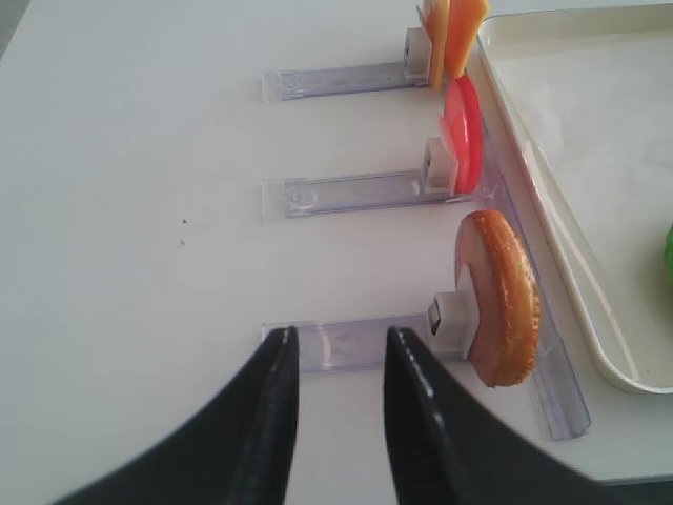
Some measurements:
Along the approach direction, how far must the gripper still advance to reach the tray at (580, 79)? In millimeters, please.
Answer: 380 millimeters ahead.
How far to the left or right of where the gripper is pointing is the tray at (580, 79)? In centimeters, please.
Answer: 22.2 centimeters to the right, approximately.
